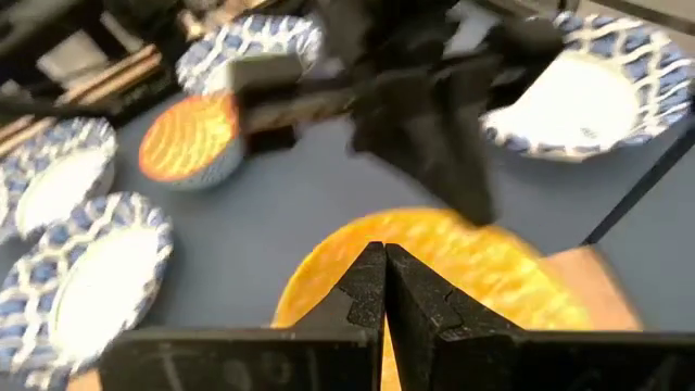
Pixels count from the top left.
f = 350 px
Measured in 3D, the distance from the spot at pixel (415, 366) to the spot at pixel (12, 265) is 514 mm.
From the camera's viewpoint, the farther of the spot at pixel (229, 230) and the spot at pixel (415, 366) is the spot at pixel (229, 230).
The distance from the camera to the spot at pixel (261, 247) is 351 mm.
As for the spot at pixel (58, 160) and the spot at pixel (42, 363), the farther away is the spot at pixel (58, 160).
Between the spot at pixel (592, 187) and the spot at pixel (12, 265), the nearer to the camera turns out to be the spot at pixel (592, 187).
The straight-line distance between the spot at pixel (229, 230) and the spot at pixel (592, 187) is 346 mm.
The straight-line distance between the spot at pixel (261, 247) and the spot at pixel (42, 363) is 211 mm.
